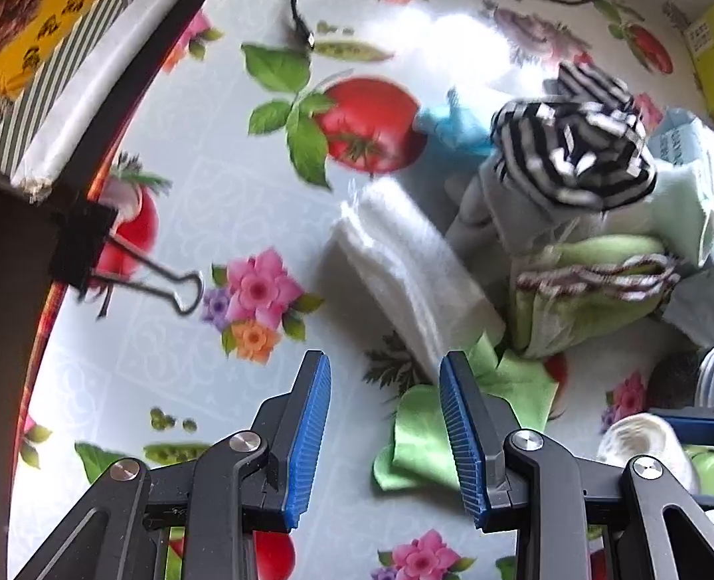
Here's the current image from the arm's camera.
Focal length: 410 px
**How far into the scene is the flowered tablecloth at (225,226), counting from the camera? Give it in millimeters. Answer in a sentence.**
In camera coordinates, the flowered tablecloth at (225,226) has a depth of 203mm.

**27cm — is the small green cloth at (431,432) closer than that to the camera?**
yes

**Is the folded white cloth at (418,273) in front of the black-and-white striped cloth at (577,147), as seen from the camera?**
no

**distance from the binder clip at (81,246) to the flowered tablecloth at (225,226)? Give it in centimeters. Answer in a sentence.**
The real-world distance between the binder clip at (81,246) and the flowered tablecloth at (225,226) is approximately 8.7cm.

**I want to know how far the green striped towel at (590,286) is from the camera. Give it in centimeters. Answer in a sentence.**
Along the camera's viewing axis, the green striped towel at (590,286) is 18.4cm out.

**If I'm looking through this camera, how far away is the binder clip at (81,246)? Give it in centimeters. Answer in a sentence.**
Looking through the camera, the binder clip at (81,246) is about 18.8cm away.

